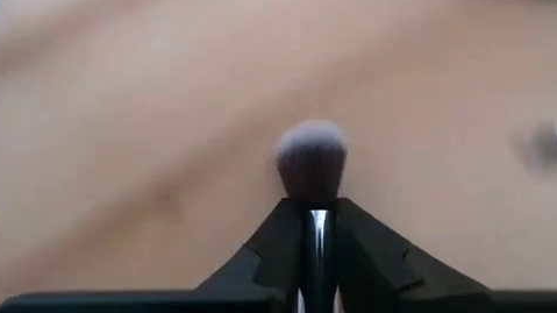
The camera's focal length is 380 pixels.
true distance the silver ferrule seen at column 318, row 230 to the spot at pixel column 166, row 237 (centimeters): 5
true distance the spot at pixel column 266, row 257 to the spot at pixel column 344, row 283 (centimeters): 3
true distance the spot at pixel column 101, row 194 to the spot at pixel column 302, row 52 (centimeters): 8
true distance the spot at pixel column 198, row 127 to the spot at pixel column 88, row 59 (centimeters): 5
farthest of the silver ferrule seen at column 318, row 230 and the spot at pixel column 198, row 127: spot at pixel column 198, row 127
